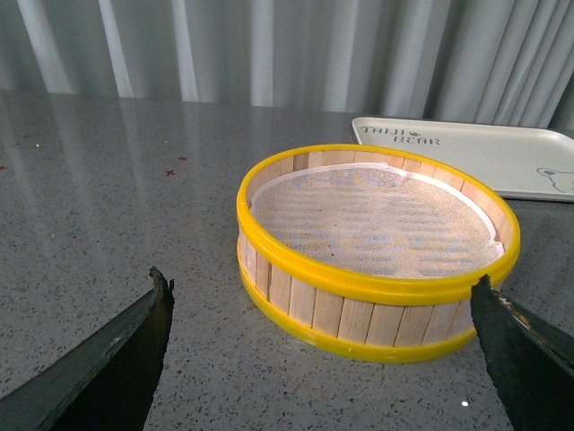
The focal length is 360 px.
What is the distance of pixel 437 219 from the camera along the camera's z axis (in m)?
0.332

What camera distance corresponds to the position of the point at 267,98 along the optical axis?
73.1 cm

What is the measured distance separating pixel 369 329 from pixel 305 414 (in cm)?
6.1

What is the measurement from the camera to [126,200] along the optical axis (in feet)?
1.292

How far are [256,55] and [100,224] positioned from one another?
482 millimetres

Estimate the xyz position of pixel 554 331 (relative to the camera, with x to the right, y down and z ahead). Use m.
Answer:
(0.059, 0.024, 0.078)

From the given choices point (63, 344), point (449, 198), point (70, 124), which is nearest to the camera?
point (63, 344)

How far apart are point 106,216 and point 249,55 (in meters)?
0.472

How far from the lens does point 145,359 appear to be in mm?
82

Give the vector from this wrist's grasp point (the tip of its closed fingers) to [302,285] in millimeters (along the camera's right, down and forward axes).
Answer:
(1, 18, 120)

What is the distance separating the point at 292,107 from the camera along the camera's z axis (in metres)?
0.755

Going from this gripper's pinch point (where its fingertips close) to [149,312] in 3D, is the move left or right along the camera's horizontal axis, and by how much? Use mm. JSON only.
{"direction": "left", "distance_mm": 41}

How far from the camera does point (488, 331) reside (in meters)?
0.091

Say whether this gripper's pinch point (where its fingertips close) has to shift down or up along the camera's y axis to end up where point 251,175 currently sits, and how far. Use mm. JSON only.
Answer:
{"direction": "up", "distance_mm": 61}

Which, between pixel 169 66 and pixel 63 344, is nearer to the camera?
pixel 63 344

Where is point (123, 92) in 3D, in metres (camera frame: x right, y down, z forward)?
(-0.341, -0.268, 0.741)

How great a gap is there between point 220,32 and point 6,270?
1.887 ft

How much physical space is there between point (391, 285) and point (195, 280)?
0.527ft

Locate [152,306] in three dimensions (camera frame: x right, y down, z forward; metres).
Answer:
(-0.032, 0.020, 0.085)

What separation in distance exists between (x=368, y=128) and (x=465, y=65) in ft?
0.745

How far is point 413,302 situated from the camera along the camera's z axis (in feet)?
0.667

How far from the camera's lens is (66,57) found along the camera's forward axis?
2.356 ft

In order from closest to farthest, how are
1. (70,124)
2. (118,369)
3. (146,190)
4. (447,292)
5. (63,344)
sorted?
(118,369), (447,292), (63,344), (146,190), (70,124)

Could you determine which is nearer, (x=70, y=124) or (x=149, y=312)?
(x=149, y=312)

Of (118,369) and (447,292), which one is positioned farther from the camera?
(447,292)

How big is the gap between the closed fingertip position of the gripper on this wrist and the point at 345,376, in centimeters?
14.7

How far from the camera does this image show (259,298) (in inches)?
10.30
